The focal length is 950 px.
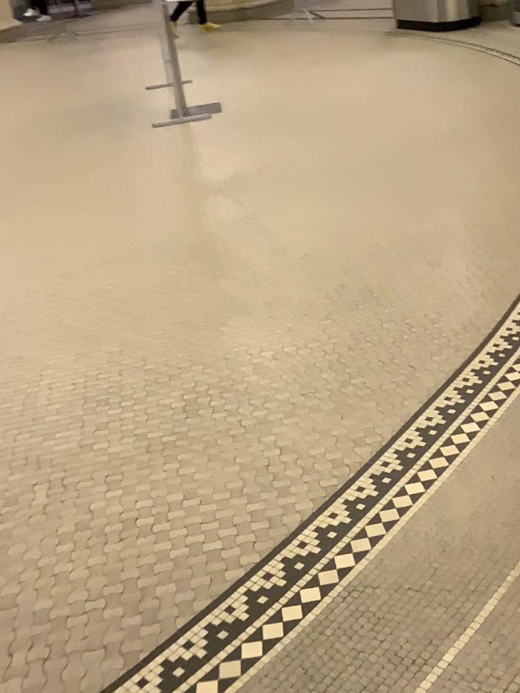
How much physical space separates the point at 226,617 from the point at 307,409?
88 centimetres

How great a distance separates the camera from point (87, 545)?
2.37 m

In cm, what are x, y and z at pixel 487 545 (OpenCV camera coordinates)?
(51, 44, 214)

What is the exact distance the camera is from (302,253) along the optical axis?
405cm

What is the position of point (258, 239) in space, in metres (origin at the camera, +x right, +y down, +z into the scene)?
(-0.01, -0.48, 4.29)

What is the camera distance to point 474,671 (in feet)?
5.93

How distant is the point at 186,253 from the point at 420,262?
1.09m

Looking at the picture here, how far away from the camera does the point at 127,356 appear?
11.0 feet

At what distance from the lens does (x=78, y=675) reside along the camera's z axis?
6.44 ft

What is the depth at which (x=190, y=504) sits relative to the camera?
97.2 inches

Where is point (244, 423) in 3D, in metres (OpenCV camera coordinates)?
(-0.04, 0.22, 2.80)

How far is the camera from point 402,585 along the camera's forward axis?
2.07 m

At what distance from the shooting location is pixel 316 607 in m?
2.05

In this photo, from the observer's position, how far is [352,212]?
443 centimetres
